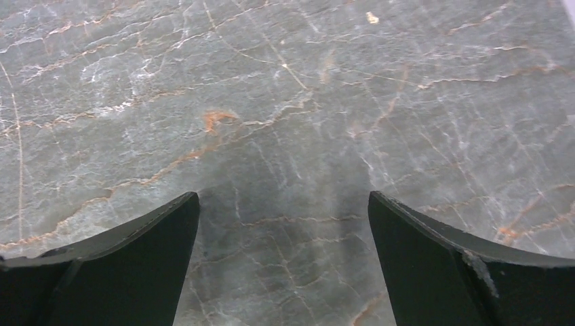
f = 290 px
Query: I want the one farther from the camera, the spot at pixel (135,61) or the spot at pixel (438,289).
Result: The spot at pixel (135,61)
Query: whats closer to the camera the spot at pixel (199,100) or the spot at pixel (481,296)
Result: The spot at pixel (481,296)
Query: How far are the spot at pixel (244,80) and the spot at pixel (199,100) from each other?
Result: 3.0 centimetres
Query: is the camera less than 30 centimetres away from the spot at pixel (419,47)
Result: Yes
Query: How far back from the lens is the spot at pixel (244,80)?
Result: 17.8 centimetres
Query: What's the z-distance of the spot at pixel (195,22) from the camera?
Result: 18.4 centimetres
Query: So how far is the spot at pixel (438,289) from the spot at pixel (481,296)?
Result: 1.9 centimetres
